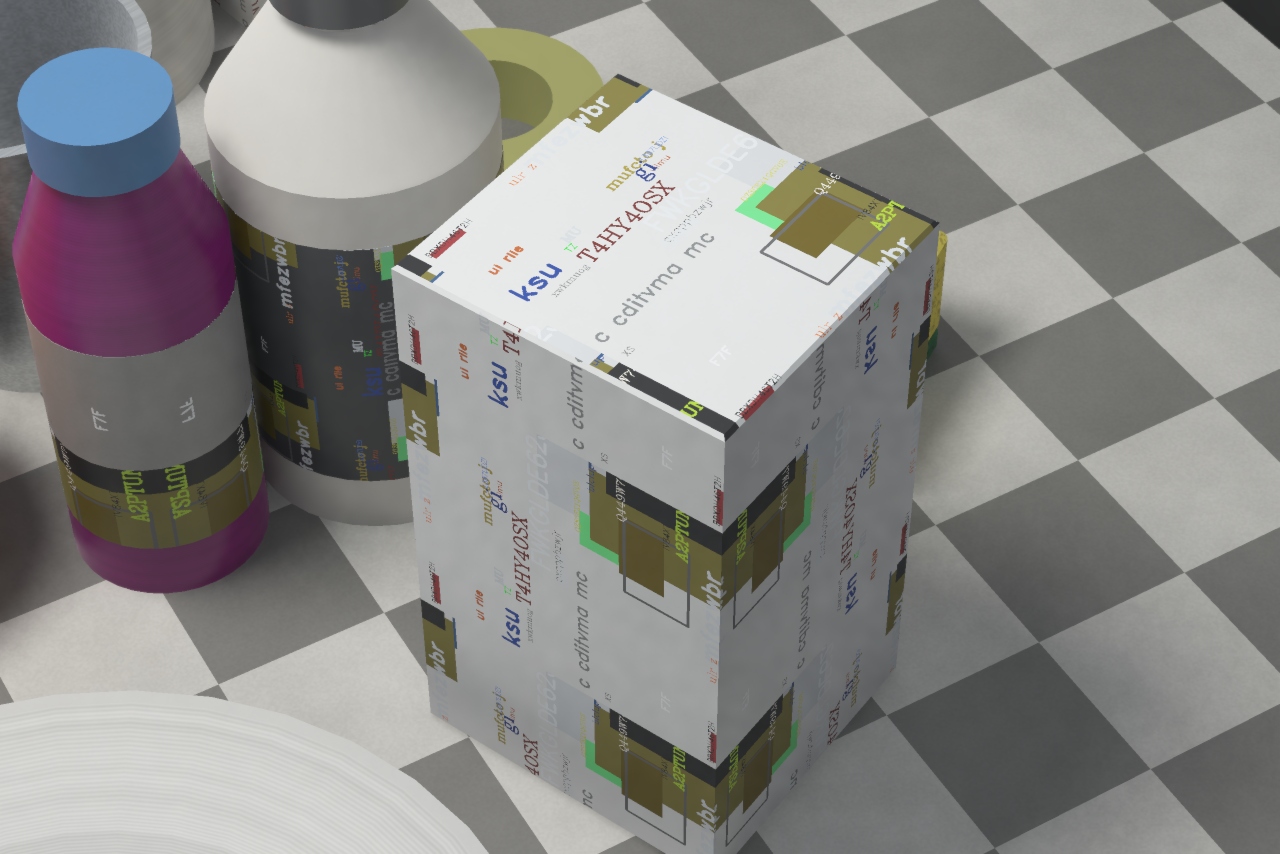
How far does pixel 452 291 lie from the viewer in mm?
503

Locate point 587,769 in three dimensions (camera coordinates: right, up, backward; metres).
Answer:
(-0.011, -0.069, -0.575)

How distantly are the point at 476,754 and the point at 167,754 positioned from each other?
6.4 cm

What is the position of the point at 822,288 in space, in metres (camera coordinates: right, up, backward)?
(0.032, 0.025, -0.504)

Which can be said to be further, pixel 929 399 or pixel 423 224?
pixel 929 399

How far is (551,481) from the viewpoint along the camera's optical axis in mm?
519

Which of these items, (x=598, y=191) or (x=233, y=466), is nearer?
(x=598, y=191)

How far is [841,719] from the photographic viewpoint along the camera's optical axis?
59.4cm

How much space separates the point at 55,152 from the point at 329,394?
0.092 m

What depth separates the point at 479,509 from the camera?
540mm

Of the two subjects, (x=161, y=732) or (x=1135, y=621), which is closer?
(x=161, y=732)

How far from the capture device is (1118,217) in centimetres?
71.1

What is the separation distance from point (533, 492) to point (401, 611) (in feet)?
0.349

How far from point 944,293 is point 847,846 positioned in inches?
6.58

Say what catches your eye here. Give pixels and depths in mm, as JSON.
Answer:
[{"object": "bottle", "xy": [136, 328], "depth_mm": 568}]

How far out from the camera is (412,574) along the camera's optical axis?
629 millimetres

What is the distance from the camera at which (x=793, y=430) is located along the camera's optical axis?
0.502 metres

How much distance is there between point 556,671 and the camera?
559 millimetres
